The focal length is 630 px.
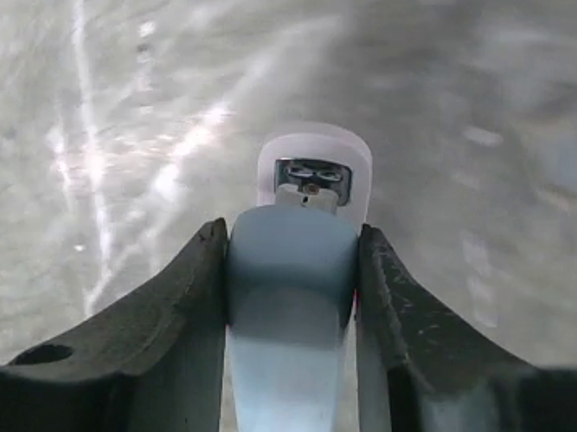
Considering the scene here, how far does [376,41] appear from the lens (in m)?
0.217

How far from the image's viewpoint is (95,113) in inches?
9.22

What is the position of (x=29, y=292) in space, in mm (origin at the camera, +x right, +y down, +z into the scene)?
(-108, 32, 273)

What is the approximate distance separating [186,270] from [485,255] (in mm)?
172

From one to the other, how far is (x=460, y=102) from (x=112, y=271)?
0.155 m

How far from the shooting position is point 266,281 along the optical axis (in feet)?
0.352

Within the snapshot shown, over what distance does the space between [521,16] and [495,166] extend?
5.7cm

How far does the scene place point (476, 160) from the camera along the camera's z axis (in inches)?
9.36

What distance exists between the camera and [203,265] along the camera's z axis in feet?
0.398

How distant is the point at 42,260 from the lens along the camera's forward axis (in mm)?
265

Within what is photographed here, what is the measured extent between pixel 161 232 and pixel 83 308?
0.052 metres

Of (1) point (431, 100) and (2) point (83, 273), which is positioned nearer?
(1) point (431, 100)

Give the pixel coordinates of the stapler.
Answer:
[294,331]

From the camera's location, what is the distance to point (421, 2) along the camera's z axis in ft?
0.690

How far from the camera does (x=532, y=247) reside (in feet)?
0.836

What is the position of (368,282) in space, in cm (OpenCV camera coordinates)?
(1.5, 1.2, 11.9)

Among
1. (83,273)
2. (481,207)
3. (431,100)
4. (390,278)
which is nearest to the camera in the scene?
(390,278)

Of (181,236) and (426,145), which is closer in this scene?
(426,145)
